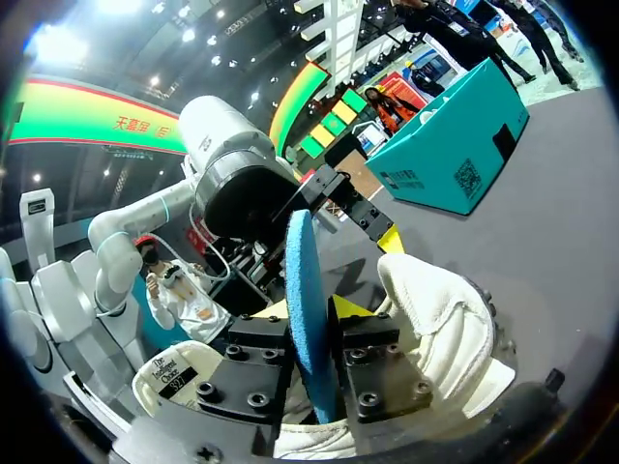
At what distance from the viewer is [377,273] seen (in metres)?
0.340

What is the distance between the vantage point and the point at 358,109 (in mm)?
6672

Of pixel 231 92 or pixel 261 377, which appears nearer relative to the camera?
pixel 261 377

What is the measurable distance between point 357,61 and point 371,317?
8948 mm

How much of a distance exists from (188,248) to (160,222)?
5.345 metres

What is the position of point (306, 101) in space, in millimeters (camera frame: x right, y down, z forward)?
(-293, -4322, 6450)

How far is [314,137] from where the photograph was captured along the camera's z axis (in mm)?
6901

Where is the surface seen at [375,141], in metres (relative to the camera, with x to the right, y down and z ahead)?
(2.050, -2.704, 6.265)

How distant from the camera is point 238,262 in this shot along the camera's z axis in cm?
210.9

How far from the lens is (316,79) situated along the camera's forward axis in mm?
5917

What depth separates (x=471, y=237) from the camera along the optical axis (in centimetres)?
20.0

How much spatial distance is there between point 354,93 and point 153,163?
723.4 centimetres

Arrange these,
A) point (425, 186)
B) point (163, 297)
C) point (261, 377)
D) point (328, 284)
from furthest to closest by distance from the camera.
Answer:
point (163, 297)
point (328, 284)
point (425, 186)
point (261, 377)

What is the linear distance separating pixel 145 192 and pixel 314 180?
21.699 feet

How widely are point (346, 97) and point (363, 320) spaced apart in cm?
816.0

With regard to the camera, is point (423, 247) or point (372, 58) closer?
point (423, 247)

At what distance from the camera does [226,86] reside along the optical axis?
4688 mm

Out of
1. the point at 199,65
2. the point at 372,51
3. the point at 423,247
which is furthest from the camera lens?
the point at 372,51

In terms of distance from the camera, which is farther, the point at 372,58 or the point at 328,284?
the point at 372,58

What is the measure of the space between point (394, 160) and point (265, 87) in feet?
23.125

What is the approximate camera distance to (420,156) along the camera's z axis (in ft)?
0.803

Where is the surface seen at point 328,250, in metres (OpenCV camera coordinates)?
(0.053, 0.106, 0.763)

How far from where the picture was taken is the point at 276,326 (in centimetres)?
8.1
